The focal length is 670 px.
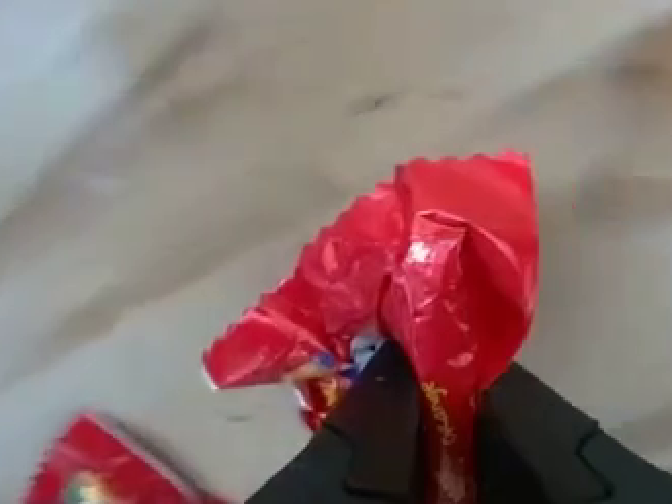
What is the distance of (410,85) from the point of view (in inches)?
3.93

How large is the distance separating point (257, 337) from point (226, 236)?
0.062 ft

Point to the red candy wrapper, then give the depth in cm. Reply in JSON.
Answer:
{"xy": [416, 291], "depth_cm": 9.1}

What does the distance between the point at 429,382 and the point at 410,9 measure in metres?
0.052

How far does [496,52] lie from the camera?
0.096 metres

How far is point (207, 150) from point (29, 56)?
29mm

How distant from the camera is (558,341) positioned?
0.125 meters

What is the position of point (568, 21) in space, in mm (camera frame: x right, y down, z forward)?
(33, -33, 92)

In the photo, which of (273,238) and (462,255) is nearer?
(462,255)

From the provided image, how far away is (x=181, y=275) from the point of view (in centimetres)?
12.4

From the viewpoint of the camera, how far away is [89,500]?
0.486 ft

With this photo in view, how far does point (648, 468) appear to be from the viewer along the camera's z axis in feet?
0.211

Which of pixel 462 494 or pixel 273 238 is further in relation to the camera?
pixel 273 238

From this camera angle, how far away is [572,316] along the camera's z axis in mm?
122

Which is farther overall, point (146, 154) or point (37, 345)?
point (37, 345)

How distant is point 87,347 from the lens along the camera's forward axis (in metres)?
0.136

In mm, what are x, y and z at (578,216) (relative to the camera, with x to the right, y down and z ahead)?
(41, -6, 110)
